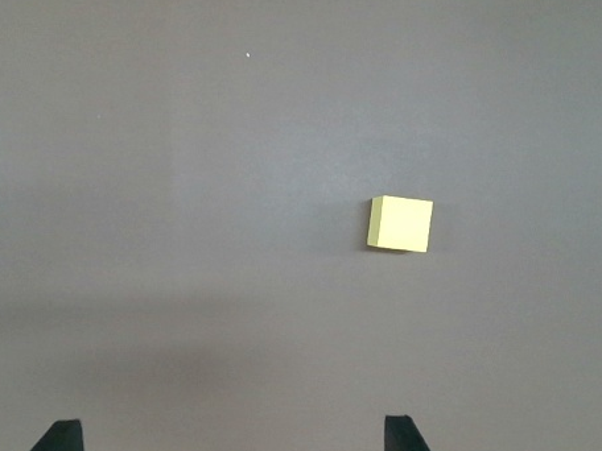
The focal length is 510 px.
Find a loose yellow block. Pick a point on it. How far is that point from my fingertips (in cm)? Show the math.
Where the fingertips would meet: pixel (234, 426), depth: about 16.4 cm
Loose yellow block: pixel (400, 223), depth: about 60.7 cm
Ahead = object depth - fingertip depth = 60.7 - 16.4 = 44.3 cm
Right of the fingertips: about 16.8 cm
Down from the fingertips: about -8.0 cm
Straight-line distance = sqrt(ahead^2 + right^2 + down^2) = sqrt(44.3^2 + 16.8^2 + (-8.0)^2) = 48.0 cm
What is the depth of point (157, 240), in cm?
66.4
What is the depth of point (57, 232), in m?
0.661
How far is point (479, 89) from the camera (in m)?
0.659
